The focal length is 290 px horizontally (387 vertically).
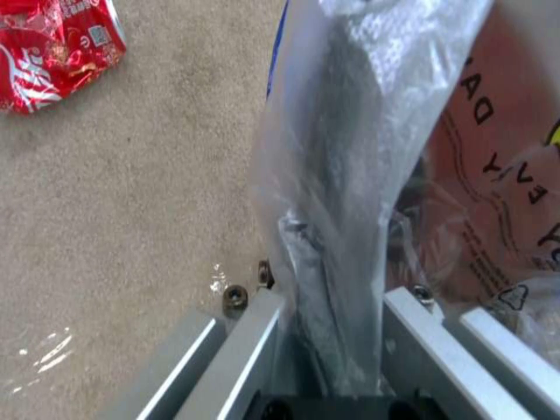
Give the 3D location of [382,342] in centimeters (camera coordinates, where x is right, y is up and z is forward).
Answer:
(3.3, -3.3, 9.3)

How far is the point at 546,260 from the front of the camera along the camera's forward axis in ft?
0.50

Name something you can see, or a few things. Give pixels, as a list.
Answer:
- clear printed bag (496, 145)

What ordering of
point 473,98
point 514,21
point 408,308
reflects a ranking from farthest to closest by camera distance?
1. point 473,98
2. point 514,21
3. point 408,308

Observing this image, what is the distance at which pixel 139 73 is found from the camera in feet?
1.11

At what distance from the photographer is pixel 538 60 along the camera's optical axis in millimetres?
126

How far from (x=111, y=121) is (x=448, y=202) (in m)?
0.34

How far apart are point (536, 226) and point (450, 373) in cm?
12.7

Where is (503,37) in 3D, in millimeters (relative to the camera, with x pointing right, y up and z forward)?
(102, 58, 129)

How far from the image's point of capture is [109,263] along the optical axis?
31.8 cm

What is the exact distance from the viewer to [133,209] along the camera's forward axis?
331 millimetres

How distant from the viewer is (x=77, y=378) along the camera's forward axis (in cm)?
30.1

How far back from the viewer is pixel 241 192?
1.297 feet

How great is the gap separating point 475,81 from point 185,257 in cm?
32.1

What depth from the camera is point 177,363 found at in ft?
0.23

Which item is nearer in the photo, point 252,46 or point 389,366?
point 389,366

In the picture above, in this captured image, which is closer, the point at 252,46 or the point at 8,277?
the point at 8,277

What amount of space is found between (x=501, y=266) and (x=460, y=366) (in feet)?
0.45
